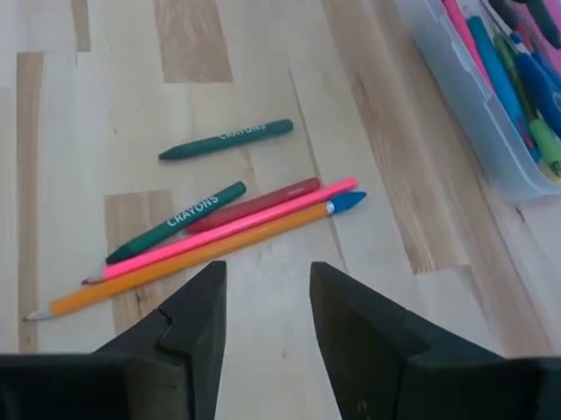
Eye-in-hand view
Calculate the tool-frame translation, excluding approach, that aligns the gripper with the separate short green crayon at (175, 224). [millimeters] left by 42 mm, down by 25 mm
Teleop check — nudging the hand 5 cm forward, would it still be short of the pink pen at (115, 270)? yes
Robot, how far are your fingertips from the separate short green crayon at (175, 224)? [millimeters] 109 mm
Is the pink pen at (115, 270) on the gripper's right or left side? left
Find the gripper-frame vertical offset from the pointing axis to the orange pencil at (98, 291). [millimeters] down by 50 mm
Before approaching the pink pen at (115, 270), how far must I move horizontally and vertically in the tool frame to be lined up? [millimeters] left by 71 mm, down by 41 mm
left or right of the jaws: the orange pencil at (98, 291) left
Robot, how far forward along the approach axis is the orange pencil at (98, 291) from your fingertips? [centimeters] 6.9 cm
